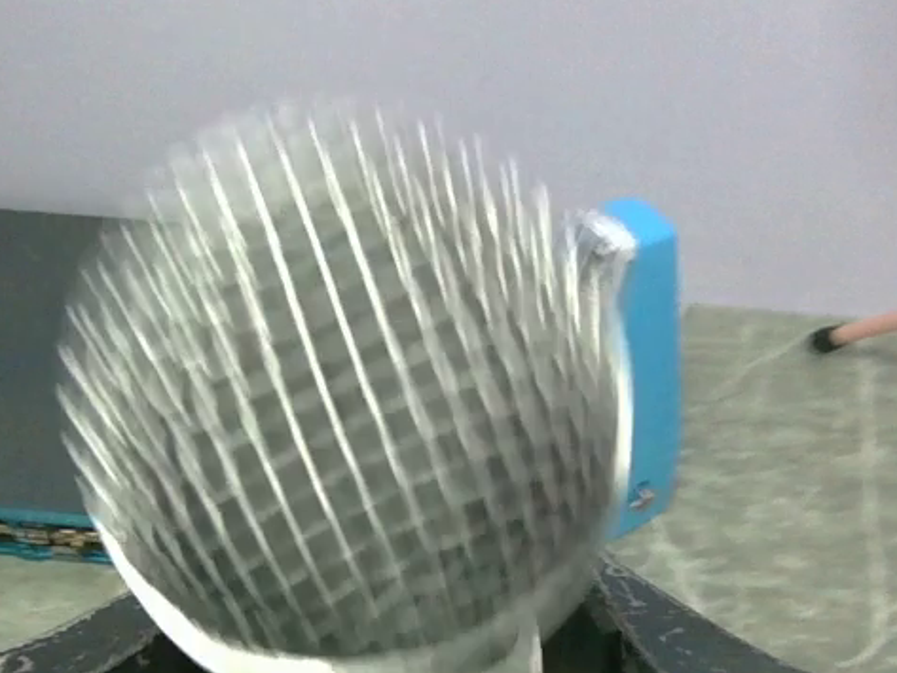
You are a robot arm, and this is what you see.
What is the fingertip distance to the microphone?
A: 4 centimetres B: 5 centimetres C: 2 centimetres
B
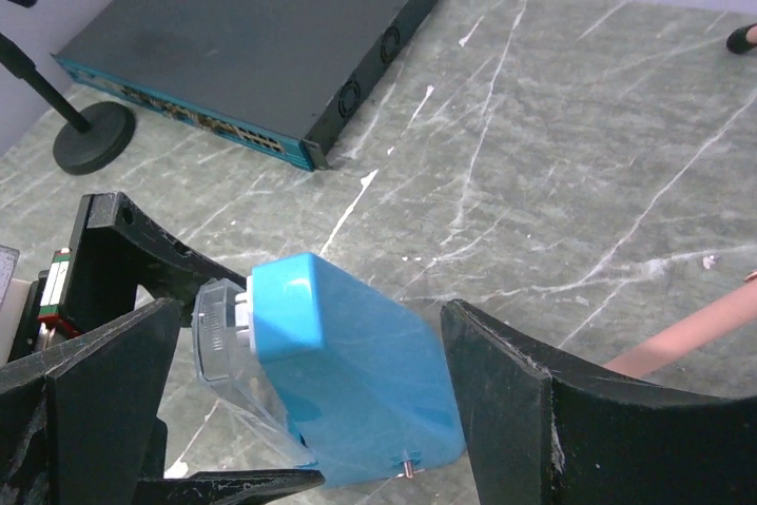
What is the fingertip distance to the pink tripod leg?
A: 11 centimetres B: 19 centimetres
B
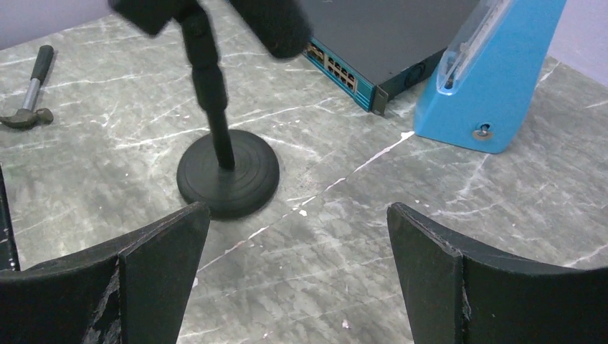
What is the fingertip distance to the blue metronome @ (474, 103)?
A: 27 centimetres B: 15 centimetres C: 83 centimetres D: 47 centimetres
A
